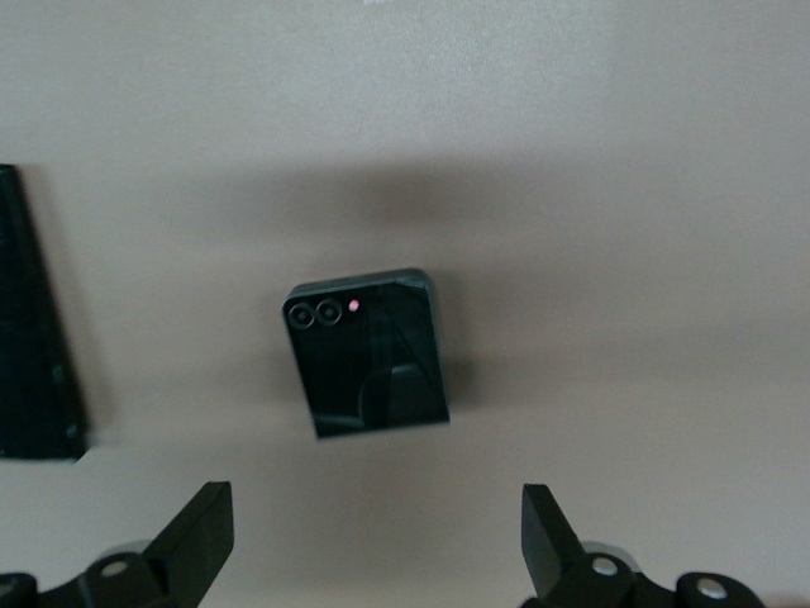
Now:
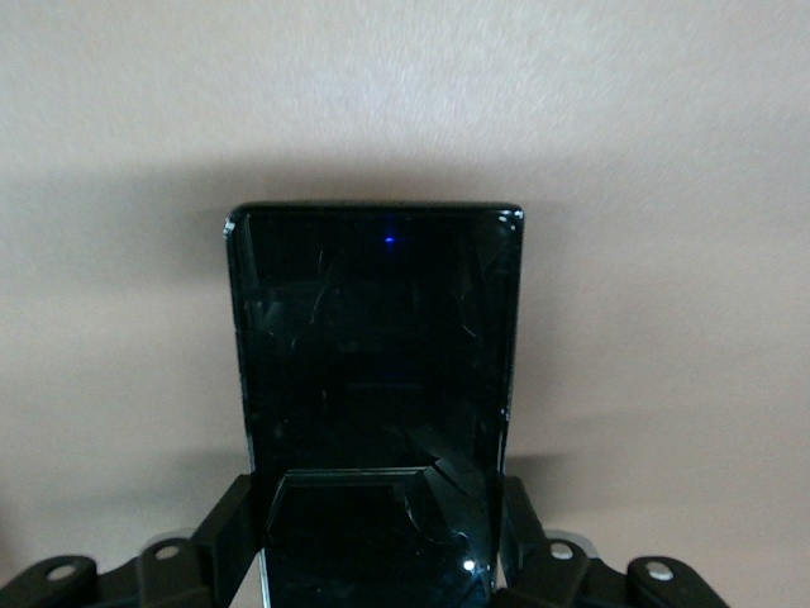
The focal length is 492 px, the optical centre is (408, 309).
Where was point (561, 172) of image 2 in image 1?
[48, 126]
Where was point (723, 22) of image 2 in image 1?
[109, 37]
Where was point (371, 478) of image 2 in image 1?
out of view
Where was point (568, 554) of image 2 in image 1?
on the gripper
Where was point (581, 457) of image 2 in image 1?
[127, 308]
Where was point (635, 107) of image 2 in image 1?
[77, 87]
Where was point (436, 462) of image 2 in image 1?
out of view
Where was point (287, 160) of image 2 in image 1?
out of view
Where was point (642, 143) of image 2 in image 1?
[89, 109]
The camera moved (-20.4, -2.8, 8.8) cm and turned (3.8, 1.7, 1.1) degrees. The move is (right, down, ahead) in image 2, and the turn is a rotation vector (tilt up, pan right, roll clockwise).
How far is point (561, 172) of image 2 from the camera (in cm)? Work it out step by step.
Same point in image 1: (48, 126)
Lens distortion: small
With the camera's turn undone = (48, 126) rotated by (-3.8, -1.7, -1.1) degrees = (30, 166)
Shift in x = 30 − 561 = -531 px
Pixels from centre = 30 − 408 = -378 px
Depth = (focal length × move right − pixels from centre × move ahead) ÷ shift = (492 × (-20.4) − (-378) × 8.8) ÷ (-531) = (-10036.8 − (-3326.4)) ÷ (-531) = -6710.4 ÷ (-531) = 12.6 cm
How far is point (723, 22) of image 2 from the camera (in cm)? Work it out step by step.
Same point in image 1: (109, 37)
Lens distortion: small
With the camera's turn undone = (109, 37) rotated by (-3.8, -1.7, -1.1) degrees = (94, 79)
Shift in x = 94 − 723 = -629 px
Pixels from centre = 94 − 408 = -314 px
Depth = (focal length × move right − pixels from centre × move ahead) ÷ shift = (492 × (-20.4) − (-314) × 8.8) ÷ (-629) = (-10036.8 − (-2763.2)) ÷ (-629) = -7273.6 ÷ (-629) = 11.6 cm
